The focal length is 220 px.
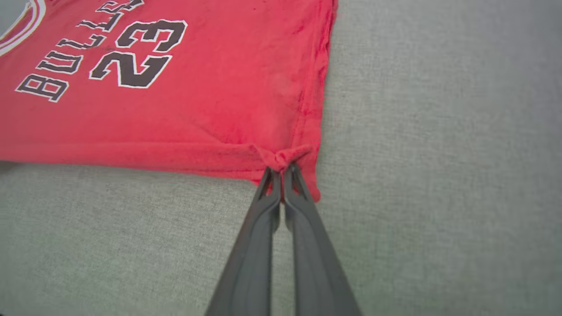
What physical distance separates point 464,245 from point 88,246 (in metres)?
0.263

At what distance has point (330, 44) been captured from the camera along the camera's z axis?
198 millimetres

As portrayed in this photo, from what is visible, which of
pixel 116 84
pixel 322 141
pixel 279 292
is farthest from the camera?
pixel 116 84

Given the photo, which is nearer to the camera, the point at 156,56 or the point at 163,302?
the point at 163,302

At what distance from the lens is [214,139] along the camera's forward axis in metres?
0.163

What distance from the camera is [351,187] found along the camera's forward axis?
150mm

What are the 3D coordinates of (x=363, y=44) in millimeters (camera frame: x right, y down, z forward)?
(78, -103, 196)

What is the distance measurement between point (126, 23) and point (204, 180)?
0.213m

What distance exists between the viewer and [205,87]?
185 millimetres

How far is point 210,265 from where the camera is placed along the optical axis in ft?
0.469

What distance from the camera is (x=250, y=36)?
20.5cm

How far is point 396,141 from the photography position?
0.159 metres

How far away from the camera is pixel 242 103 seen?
174 millimetres

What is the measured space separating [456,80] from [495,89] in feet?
0.108

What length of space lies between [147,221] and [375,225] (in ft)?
0.527

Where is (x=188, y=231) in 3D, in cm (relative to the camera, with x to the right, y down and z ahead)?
(-6.4, 5.3, 15.0)

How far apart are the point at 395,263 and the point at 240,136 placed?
13.5cm

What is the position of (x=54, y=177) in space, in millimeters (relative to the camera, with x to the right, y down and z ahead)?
(-191, 18, 173)

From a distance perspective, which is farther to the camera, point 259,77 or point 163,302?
point 259,77

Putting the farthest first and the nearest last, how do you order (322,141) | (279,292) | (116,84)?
(116,84)
(322,141)
(279,292)

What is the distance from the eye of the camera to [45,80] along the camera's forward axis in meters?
0.206

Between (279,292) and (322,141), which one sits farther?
(322,141)

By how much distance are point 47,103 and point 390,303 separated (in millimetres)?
327
